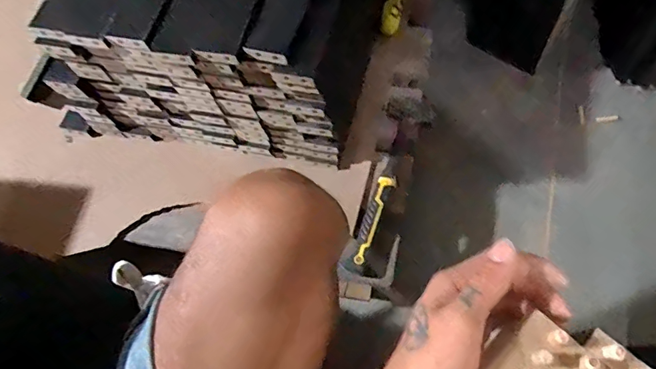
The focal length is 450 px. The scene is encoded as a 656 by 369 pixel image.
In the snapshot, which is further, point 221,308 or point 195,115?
point 195,115

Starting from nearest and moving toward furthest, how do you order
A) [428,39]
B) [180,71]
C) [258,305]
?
[258,305], [180,71], [428,39]

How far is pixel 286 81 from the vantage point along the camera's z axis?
538 mm

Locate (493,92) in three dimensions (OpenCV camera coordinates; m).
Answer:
(0.314, -0.173, 0.842)

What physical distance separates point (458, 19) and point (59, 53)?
26.82 inches

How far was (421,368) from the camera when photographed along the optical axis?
0.25 meters

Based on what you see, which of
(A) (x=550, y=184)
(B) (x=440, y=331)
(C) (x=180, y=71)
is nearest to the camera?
(B) (x=440, y=331)

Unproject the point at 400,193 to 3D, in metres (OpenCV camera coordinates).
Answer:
(0.107, 0.014, 0.653)

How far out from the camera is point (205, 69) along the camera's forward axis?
1.880ft

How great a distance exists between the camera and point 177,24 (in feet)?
2.66

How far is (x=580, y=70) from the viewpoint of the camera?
855 millimetres

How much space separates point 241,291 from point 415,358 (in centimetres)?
11.7

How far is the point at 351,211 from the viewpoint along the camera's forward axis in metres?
0.66

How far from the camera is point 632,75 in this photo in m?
0.82

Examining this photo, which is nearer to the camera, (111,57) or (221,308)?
(221,308)

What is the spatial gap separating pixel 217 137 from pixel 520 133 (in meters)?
0.54

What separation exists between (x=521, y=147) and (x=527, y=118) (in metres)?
0.06

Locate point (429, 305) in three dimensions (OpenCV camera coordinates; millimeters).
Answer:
(62, 74, 266)

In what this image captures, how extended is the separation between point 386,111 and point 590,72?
17.97 inches

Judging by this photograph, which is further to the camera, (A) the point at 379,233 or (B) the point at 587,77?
(B) the point at 587,77

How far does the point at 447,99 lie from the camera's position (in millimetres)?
979

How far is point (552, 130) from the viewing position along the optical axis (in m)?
0.82

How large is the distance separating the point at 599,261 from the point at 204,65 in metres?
0.69
